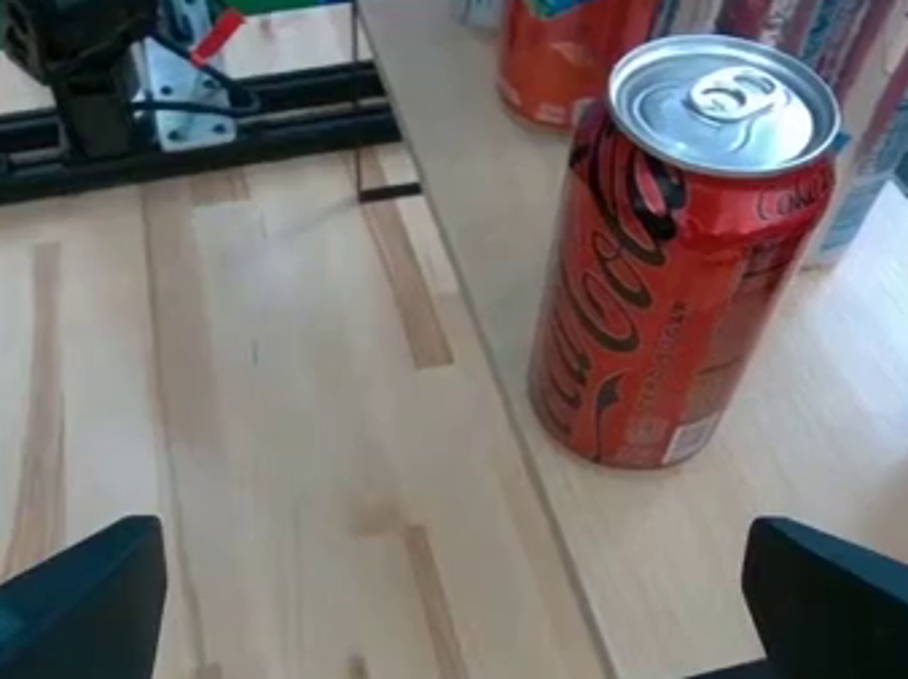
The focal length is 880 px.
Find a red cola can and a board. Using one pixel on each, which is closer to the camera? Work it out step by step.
Red cola can: pixel (670, 245), depth ≈ 20.3 cm
Board: pixel (831, 500), depth ≈ 28.1 cm
Compare the depths: 20.3 < 28.1
Closer: red cola can
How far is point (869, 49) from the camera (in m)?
0.27
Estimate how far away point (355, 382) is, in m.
0.49
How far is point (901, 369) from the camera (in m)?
0.31
